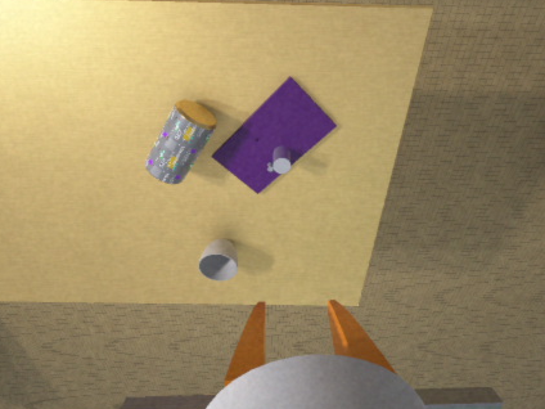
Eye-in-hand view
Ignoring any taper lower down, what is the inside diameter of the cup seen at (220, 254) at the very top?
71 millimetres

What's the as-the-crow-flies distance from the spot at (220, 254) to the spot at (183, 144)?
229 millimetres

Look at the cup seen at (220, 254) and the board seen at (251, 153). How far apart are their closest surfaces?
126 millimetres

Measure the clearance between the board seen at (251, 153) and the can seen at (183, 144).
25 millimetres

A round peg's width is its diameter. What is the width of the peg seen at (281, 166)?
28 millimetres

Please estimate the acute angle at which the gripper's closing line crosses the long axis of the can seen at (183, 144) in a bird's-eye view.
55 deg

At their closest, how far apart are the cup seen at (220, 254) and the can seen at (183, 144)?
152 millimetres

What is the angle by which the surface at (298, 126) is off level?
0 deg

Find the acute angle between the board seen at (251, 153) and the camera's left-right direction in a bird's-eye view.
46 deg

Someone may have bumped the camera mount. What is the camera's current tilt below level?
54 deg

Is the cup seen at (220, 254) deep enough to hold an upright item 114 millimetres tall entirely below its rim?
No

